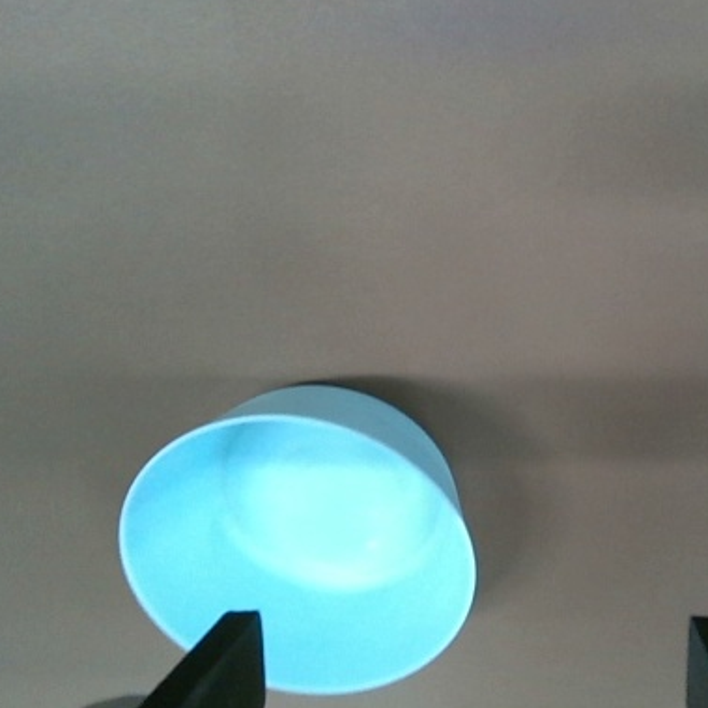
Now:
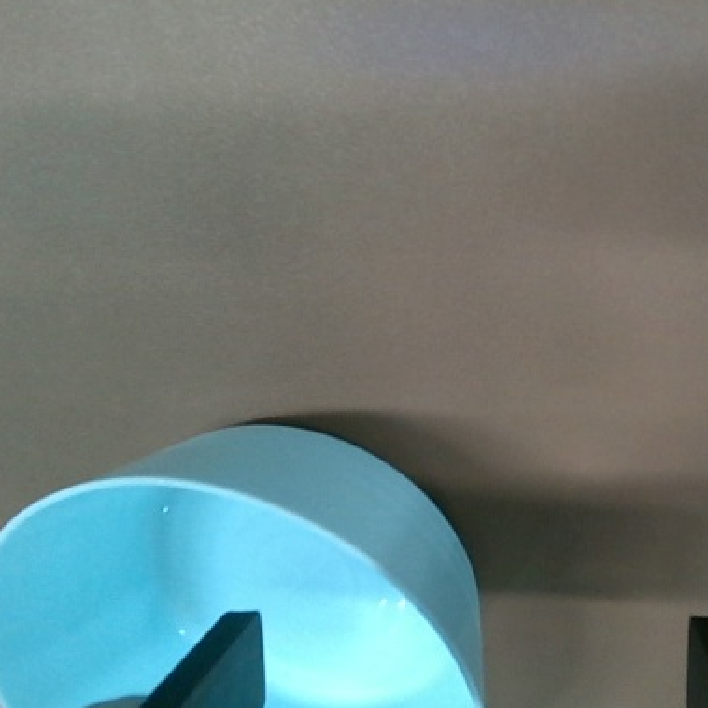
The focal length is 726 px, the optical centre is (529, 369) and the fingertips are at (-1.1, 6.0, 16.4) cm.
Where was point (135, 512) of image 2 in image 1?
[216, 441]
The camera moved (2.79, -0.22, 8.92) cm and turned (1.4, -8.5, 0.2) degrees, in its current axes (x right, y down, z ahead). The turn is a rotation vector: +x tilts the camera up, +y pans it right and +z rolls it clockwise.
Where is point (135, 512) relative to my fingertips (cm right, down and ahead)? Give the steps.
Match in image 1: (216, 441)
Lens distortion: small
Without the rotation = (216, 441) rotated by (-1.4, 8.5, -0.2) degrees = (337, 456)
Disparity in x = 337 - 135 = 202 px
Pixels from centre = 337 - 529 = -192 px
Depth = (focal length * move right - pixels from centre * move ahead) / disparity = (726 * 2.79 - (-192) * 8.92) / 202 = (2025.54 - (-1712.64)) / 202 = 3738.18 / 202 = 18.5 cm
Right of the camera ~ -10.2 cm
Down from the camera ~ 3.7 cm
Offset = (right, down, depth) - fingertips = (-10.2, 3.7, 18.5) - (-1.1, 6.0, 16.4) = (-9.1, -2.3, 2.1) cm
Would closing now pinch that exact spot? no
